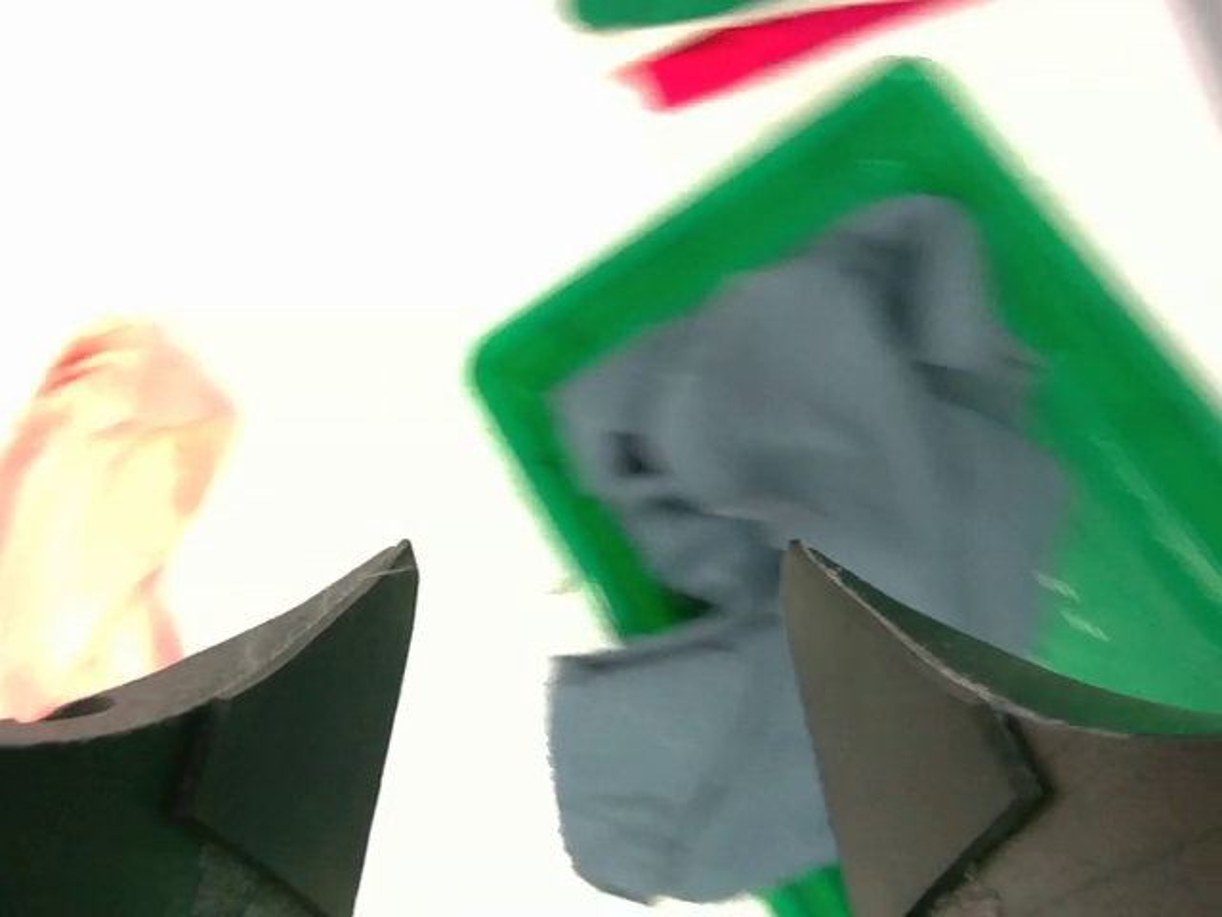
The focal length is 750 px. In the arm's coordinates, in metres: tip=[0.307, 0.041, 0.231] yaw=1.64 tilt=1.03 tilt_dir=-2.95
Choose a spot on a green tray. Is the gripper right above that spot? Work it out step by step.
Green tray: at (1131, 591)
Going straight down, the gripper lands at: (681, 571)
Offset right in the image ≈ 0.188 m
Offset up in the image ≈ -0.011 m
Image right, in the arm's axes = (cos(yaw), sin(yaw)) = (cos(1.64), sin(1.64)) = (-0.069, 0.998)
Image up, in the arm's axes = (-sin(yaw), cos(yaw)) = (-0.998, -0.069)
Move = offset right × image right + offset up × image up = 0.188 × (-0.069, 0.998) + (-0.011) × (-0.998, -0.069) = (-0.002, 0.188) m
Target = tip + move = (0.307, 0.041) + (-0.002, 0.188) = (0.305, 0.229) m
Length of the move = √((-0.002)² + 0.188²) = 0.188 m
Lined up (within 0.02 m)? 0.188 ≥ 0.02, so no
